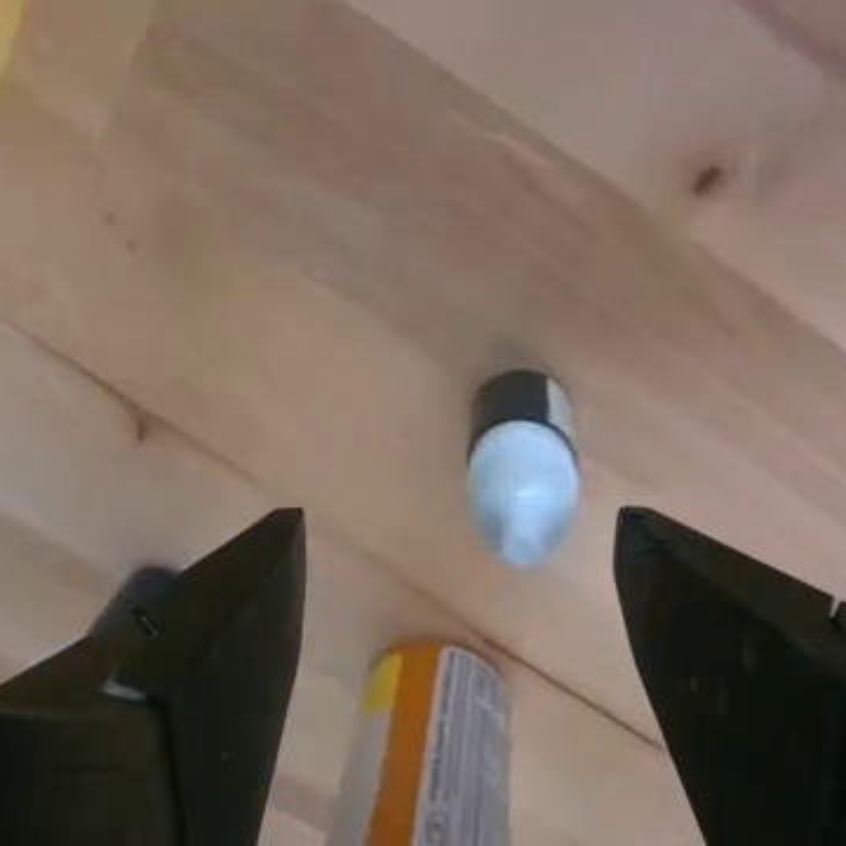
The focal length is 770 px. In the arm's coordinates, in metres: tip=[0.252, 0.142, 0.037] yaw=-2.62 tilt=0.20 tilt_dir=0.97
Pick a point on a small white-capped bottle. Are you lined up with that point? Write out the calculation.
Small white-capped bottle: at (520, 466)
Going straight down, the gripper lands at: (482, 531)
Gap right in the picture ≈ 0.004 m
Gap up in the picture ≈ 0.008 m
Picture right, in the arm's axes = (cos(yaw), sin(yaw)) = (cos(-2.62), sin(-2.62)) = (-0.867, -0.498)
Picture up, in the arm's axes = (-sin(yaw), cos(yaw)) = (0.498, -0.867)
Move = gap right × picture right + gap up × picture up = 0.004 × (-0.867, -0.498) + 0.008 × (0.498, -0.867) = (0.001, -0.009) m
Goal = tip + move = (0.252, 0.142) + (0.001, -0.009) = (0.253, 0.133) m
Length of the move = √(0.001² + (-0.009)²) = 0.009 m
Lined up (within 0.02 m)? 0.009 < 0.02, so yes
